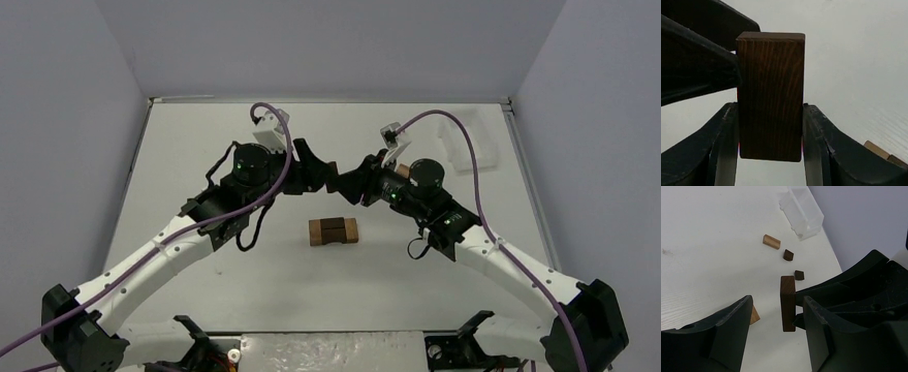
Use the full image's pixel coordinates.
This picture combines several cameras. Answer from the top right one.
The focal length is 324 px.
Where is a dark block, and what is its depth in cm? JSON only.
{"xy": [770, 68], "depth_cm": 13.9}
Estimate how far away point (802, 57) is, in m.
0.137
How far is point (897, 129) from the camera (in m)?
0.368
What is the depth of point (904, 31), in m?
0.425
